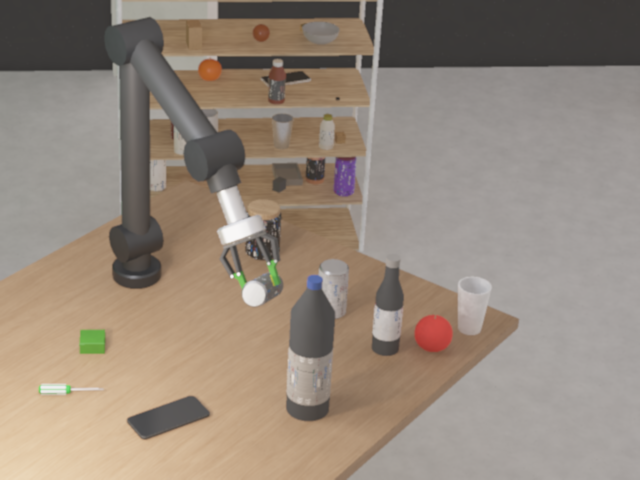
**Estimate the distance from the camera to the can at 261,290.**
approx. 9.2 ft

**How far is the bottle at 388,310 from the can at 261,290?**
approx. 1.1 ft

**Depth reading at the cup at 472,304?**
approx. 10.2 ft

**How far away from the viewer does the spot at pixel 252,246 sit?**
approx. 11.0 ft

